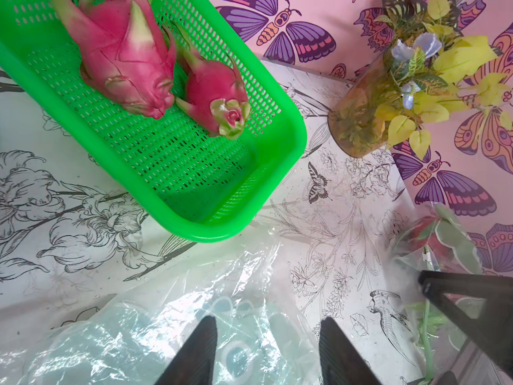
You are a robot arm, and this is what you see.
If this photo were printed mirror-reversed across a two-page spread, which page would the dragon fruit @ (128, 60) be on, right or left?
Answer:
right
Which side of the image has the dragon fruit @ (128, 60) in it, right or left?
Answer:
left
